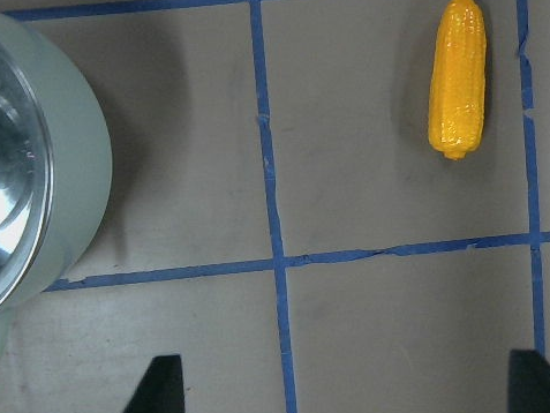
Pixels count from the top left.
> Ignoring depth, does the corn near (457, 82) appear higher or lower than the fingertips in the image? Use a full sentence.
The corn near (457, 82) is higher in the image.
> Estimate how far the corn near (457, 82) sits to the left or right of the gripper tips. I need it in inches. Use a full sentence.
The side offset from the fingertips to the corn near (457, 82) works out to 4.5 inches right.
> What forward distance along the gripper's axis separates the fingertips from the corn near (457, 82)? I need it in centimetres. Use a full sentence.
The approach-axis offset between the TCP and the corn near (457, 82) is 28.8 centimetres.
